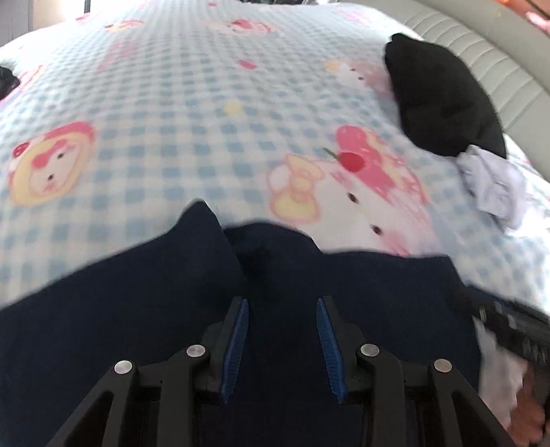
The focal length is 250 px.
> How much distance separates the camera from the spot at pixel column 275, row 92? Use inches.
11.8 in.
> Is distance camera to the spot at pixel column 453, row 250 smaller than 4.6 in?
No.
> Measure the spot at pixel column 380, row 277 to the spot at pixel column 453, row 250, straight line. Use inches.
5.1 in.
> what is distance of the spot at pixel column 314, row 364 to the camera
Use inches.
4.8 in.
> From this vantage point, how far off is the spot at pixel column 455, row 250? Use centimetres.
21.7 cm.
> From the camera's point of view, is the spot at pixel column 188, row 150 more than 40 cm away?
No.
